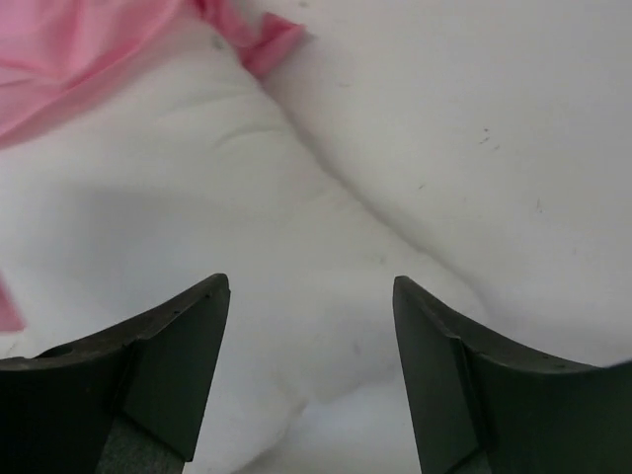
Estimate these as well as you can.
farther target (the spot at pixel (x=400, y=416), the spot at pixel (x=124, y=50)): The spot at pixel (x=400, y=416).
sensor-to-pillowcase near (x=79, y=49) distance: 28.1 centimetres.
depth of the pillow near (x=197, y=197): 26.1 centimetres.
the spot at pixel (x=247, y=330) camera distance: 24.7 centimetres.
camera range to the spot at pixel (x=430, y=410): 9.6 centimetres.
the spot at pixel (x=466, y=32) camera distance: 42.0 centimetres.
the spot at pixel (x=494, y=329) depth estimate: 37.6 centimetres.
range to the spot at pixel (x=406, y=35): 43.5 centimetres.
